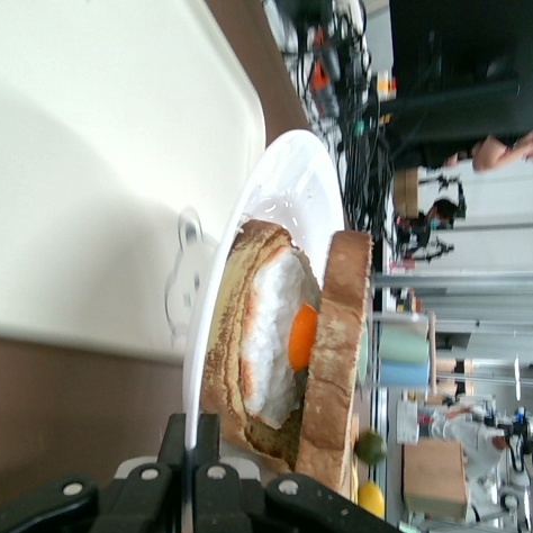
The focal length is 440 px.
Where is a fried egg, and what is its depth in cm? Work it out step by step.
Pixel: (273, 382)
Endpoints: (262, 422), (293, 248)
Size in the image = √((293 − 262)² + (422 − 248)²) = 177 px
Real size ≈ 8.4 cm
Distance = focal length × real size ÷ size in the image = 440 × 8.4 ÷ 177 = 20.9 cm
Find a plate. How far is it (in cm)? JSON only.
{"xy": [290, 190], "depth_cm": 24.0}
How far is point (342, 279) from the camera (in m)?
0.21
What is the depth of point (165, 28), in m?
0.30
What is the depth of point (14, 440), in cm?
19.2
